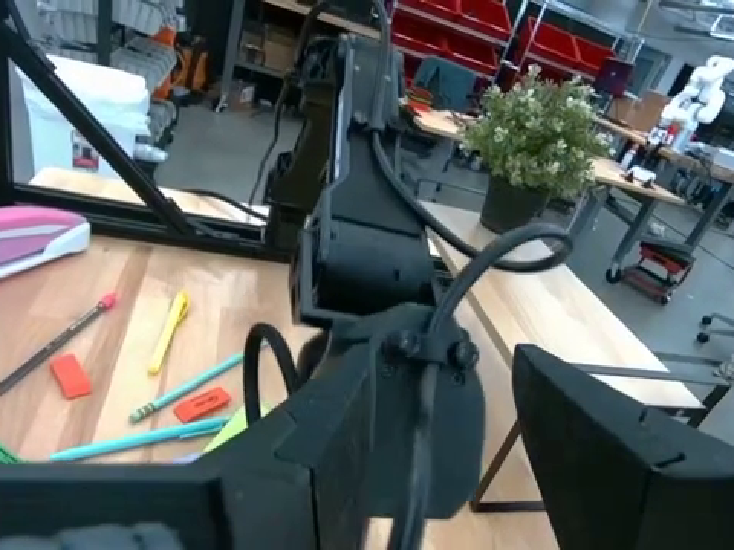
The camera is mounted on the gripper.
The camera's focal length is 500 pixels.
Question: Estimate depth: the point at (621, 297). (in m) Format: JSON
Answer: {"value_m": 3.134}

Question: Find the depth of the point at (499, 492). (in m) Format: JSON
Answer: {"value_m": 0.484}

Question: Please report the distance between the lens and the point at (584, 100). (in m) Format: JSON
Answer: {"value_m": 0.583}

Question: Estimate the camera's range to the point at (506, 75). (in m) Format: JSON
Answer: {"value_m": 4.180}

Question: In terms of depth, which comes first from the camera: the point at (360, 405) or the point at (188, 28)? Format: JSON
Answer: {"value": "point at (360, 405)"}

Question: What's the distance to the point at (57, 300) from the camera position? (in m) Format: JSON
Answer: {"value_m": 0.541}

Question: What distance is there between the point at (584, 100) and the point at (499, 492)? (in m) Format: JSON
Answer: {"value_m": 0.460}

